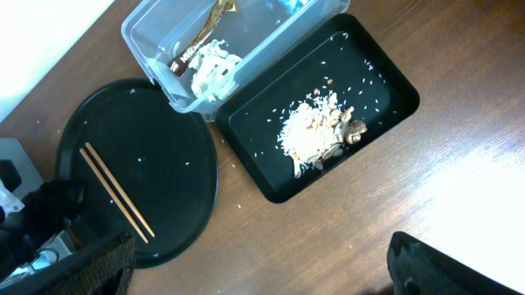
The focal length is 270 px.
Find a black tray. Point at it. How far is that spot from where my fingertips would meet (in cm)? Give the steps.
Where the fingertips would meet: at (259, 244), depth ≈ 9.5 cm
Black tray: at (340, 45), depth ≈ 43.2 cm
Ahead = object depth - fingertip depth = 43.2 - 9.5 = 33.7 cm
Right of the fingertips ≈ 13.0 cm
Down from the fingertips ≈ -20.1 cm
Straight-line distance = sqrt(ahead^2 + right^2 + down^2) = sqrt(33.7^2 + 13.0^2 + (-20.1)^2) = 41.3 cm
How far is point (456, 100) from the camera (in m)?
0.392
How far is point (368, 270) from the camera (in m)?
0.420
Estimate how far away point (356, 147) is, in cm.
41.8
